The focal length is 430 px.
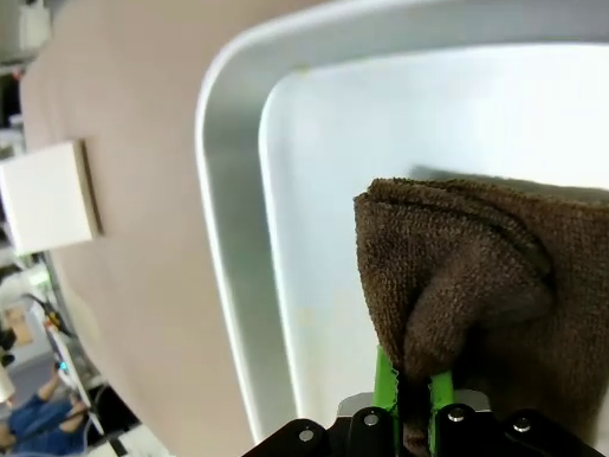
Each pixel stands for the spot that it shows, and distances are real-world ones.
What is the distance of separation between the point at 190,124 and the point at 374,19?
148mm

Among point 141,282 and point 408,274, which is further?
point 141,282

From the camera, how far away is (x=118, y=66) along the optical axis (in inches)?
11.58

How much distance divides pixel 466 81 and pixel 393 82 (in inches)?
1.06

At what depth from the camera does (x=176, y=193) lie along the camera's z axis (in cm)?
27.1

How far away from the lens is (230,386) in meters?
0.300

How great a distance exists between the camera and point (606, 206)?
9.0 cm

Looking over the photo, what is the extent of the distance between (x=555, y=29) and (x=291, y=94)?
107mm

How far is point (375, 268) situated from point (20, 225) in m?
0.427

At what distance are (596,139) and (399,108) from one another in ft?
0.214

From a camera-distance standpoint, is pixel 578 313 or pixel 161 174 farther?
pixel 161 174

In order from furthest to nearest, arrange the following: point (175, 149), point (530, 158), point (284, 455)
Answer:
point (175, 149) > point (530, 158) > point (284, 455)

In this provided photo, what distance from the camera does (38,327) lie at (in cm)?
265.2

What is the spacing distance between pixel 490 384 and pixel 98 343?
2.260 ft

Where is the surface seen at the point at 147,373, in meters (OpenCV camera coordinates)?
(-0.189, 0.170, 0.471)

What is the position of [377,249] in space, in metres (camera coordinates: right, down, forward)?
(0.021, 0.006, 0.122)

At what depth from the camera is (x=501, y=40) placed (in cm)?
10.4

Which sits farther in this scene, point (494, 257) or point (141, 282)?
point (141, 282)

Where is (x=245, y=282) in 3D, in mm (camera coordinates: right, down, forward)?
(-29, 26, 211)

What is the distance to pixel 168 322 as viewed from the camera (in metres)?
0.353

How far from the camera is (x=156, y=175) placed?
0.941 ft

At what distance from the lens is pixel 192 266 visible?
0.285m

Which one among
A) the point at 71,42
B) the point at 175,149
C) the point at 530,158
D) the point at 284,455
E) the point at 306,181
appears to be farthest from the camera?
the point at 71,42
